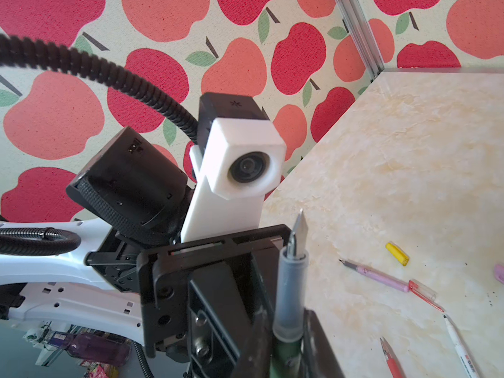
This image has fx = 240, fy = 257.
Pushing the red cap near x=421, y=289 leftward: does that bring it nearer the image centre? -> Yes.
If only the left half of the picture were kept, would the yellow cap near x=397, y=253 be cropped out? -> Yes.
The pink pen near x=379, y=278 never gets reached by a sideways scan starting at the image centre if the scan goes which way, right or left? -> Left.
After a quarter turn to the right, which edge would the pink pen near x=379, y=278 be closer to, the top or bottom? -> Bottom.
